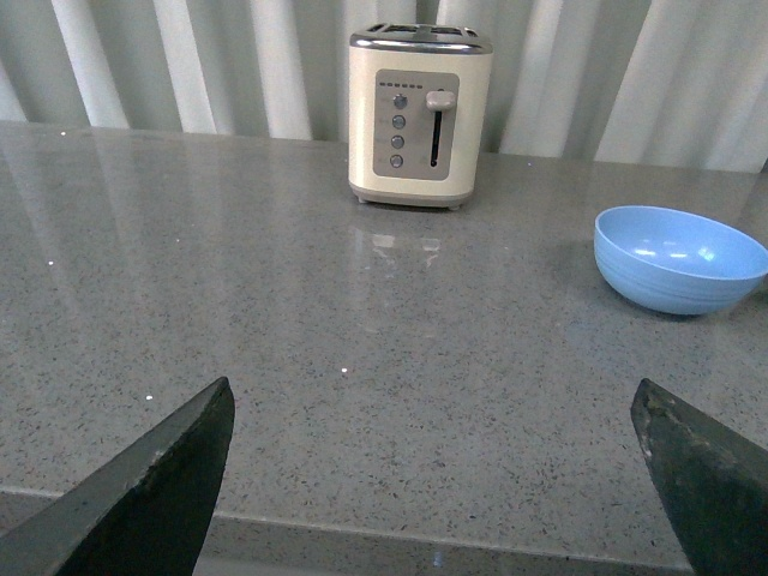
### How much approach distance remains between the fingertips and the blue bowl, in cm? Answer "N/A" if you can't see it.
32.3 centimetres or so.

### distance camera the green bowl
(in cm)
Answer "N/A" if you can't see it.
N/A

